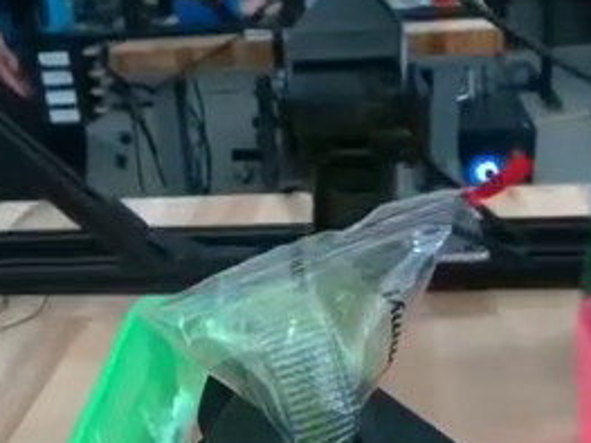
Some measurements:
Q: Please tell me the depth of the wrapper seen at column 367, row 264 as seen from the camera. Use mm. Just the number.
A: 96
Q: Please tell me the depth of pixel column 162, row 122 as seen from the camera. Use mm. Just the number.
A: 1718
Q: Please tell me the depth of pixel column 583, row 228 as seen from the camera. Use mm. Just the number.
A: 499
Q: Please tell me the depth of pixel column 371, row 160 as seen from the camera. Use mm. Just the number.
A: 464
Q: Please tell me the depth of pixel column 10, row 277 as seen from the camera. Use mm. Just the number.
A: 508
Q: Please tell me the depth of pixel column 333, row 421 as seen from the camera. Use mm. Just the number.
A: 86
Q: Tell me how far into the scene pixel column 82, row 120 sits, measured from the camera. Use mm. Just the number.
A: 1715
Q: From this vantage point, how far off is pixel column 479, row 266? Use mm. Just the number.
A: 469
